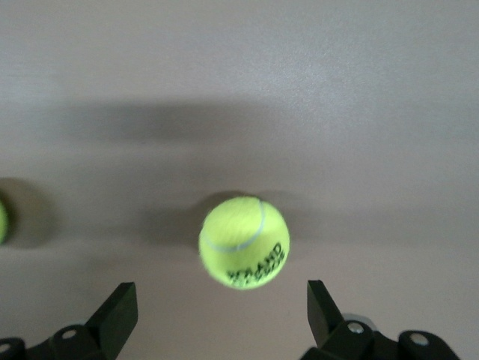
- Depth estimate for the yellow-green tennis ball at (245, 234), please. In millimetres, please. Just the number.
= 191
- I'd like to know the width of the yellow-green tennis ball at (245, 234). In millimetres, please. Just the number.
= 64
